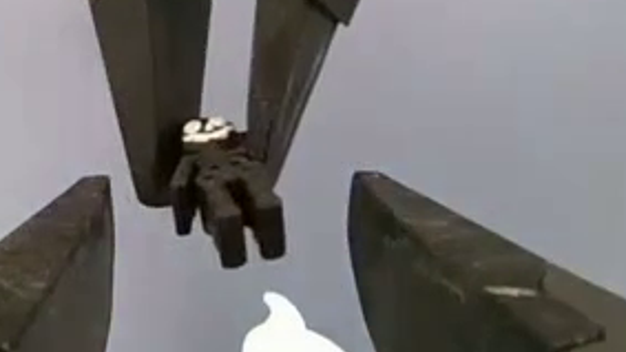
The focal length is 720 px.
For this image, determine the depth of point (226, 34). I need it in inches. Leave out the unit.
9.5

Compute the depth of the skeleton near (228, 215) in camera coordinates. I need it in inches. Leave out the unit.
4.2

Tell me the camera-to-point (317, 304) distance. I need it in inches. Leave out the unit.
7.3

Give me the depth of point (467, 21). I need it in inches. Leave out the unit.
9.1

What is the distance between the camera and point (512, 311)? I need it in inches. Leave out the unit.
2.9

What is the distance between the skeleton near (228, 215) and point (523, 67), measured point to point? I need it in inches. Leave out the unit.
5.5

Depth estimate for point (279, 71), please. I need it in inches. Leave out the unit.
4.6

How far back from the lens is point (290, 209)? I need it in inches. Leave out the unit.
7.9

